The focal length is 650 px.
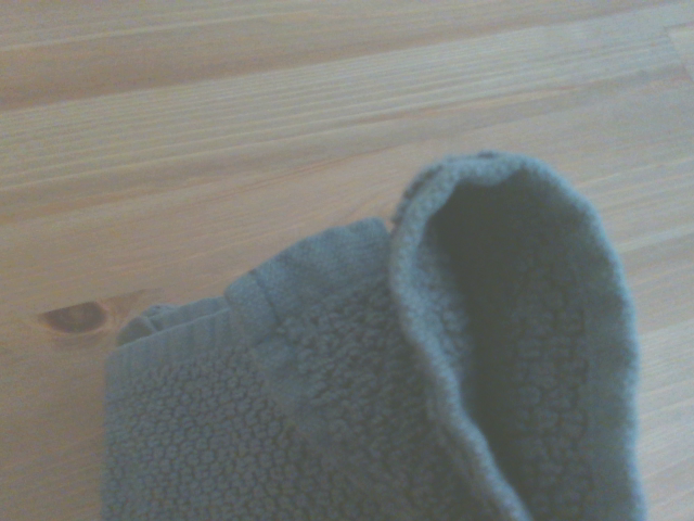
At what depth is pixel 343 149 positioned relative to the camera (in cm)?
35.8

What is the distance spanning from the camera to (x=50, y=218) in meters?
0.310

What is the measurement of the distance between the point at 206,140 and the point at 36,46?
3.84 inches

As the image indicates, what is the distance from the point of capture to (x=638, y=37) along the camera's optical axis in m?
0.430

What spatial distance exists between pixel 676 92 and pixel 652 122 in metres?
0.032

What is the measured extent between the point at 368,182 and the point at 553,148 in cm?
11.7

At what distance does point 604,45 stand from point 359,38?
16.2 cm

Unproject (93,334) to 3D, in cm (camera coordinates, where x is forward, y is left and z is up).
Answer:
(29.8, 11.3, -3.0)

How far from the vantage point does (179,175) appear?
0.332m

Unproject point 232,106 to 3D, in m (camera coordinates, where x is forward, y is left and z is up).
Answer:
(0.351, 0.059, 0.086)

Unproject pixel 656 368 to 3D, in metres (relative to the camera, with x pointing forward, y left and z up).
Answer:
(0.355, -0.168, -0.054)

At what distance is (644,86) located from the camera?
418mm

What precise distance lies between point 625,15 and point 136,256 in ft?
1.136

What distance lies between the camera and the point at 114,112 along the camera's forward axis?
33.5cm

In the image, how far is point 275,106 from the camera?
357 millimetres

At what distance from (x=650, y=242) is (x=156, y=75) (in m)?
0.290

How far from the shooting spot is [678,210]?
1.287ft

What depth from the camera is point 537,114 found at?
1.290 feet
